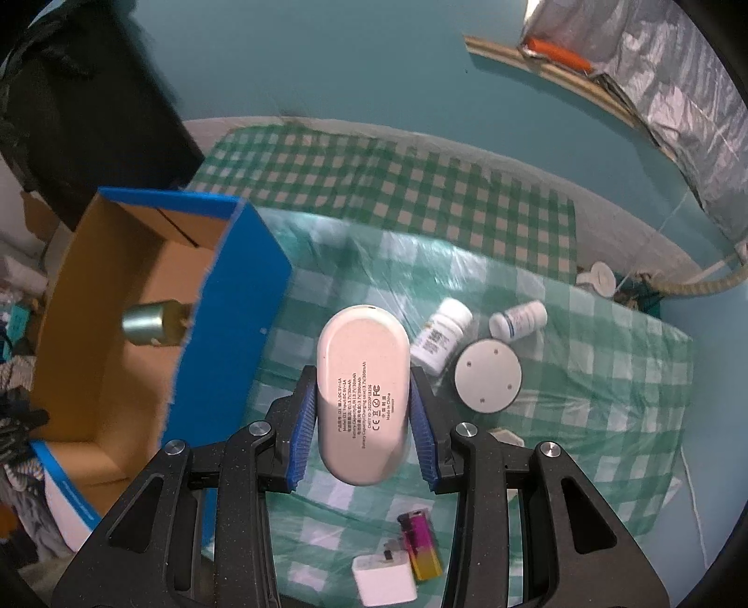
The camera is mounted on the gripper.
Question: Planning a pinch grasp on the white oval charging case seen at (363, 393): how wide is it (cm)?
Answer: 3.2cm

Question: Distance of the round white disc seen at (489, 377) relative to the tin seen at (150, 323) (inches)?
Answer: 11.8in

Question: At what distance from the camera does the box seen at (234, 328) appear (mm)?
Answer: 187mm

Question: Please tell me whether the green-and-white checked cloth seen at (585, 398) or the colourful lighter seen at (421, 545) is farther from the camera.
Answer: The green-and-white checked cloth

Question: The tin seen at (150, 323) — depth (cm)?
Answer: 21.7cm

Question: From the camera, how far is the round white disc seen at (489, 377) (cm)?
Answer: 20.1cm

